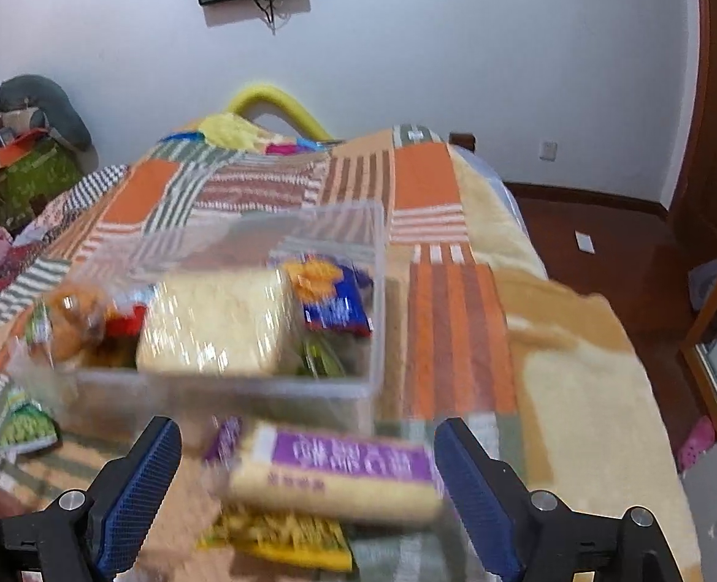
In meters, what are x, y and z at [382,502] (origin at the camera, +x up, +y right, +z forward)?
(-0.086, 0.012, 0.138)

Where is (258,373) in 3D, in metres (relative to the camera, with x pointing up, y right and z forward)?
(-0.034, -0.041, 0.150)

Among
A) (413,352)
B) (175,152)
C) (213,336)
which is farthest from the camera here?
(175,152)

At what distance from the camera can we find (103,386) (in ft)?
0.550

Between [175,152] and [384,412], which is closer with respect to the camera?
[384,412]

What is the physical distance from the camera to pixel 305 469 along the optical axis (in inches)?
5.52

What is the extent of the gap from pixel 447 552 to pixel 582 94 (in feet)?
6.140

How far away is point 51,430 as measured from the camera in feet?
0.659

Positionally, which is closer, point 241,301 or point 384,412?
point 241,301

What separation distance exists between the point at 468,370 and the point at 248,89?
59.97 inches

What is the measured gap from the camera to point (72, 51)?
3.583ft

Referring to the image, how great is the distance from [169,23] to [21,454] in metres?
1.625

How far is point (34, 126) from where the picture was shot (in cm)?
110.5

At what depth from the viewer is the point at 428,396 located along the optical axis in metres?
0.214

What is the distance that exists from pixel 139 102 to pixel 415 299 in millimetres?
1686

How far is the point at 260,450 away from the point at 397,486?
2.34 inches

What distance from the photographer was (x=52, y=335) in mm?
169

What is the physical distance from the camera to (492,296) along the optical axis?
26.4cm

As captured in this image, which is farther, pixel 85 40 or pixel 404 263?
pixel 85 40

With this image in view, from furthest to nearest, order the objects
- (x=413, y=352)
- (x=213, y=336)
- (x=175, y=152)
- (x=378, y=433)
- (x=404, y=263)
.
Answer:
1. (x=175, y=152)
2. (x=404, y=263)
3. (x=413, y=352)
4. (x=378, y=433)
5. (x=213, y=336)

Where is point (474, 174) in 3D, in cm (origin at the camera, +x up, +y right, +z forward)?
(18.2, 18.4, 55.5)

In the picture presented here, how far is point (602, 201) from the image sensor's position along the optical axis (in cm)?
167.1

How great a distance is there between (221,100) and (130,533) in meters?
1.668
